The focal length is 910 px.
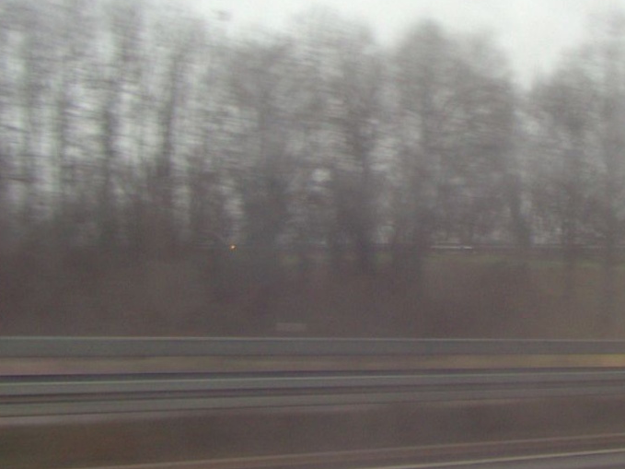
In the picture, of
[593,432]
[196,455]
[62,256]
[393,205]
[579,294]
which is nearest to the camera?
[196,455]

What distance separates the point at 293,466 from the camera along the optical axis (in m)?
8.77

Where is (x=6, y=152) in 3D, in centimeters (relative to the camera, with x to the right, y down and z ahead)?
(-1088, -275, 3384)

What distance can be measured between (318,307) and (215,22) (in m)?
34.3

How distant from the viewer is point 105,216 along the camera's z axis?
52.0 m

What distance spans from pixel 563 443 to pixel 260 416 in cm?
402

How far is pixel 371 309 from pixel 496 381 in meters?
25.6

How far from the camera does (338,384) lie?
10.4 meters

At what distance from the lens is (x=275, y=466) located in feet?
29.2

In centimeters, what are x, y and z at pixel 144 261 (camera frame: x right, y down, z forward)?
(-640, 101, 3531)

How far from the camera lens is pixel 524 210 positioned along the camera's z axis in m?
62.8

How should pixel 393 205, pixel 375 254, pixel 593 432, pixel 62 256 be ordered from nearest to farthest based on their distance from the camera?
1. pixel 593 432
2. pixel 62 256
3. pixel 393 205
4. pixel 375 254

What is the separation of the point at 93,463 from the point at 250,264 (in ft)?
133

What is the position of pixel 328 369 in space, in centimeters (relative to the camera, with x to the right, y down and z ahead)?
(20, 155, 1074)

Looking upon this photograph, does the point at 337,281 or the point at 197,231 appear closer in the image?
the point at 337,281

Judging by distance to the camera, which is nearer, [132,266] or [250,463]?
[250,463]

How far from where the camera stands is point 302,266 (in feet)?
157

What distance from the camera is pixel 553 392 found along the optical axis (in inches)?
525

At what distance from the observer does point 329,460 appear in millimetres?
9309

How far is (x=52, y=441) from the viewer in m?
8.71

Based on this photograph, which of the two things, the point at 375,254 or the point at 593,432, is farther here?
the point at 375,254

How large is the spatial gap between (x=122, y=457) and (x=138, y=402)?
94cm

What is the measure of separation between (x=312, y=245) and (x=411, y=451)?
3223 cm
